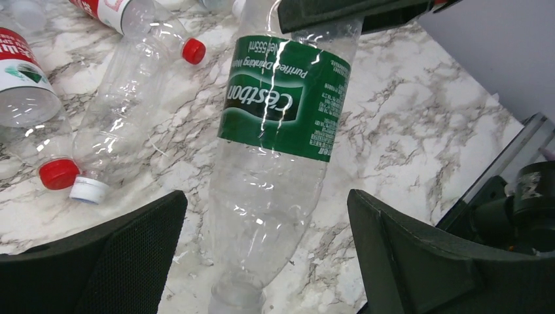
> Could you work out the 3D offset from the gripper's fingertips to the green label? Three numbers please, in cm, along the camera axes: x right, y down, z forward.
1.1, -5.6, -1.2
